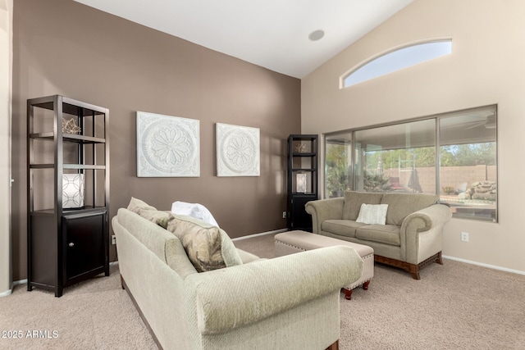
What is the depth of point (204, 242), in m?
1.27
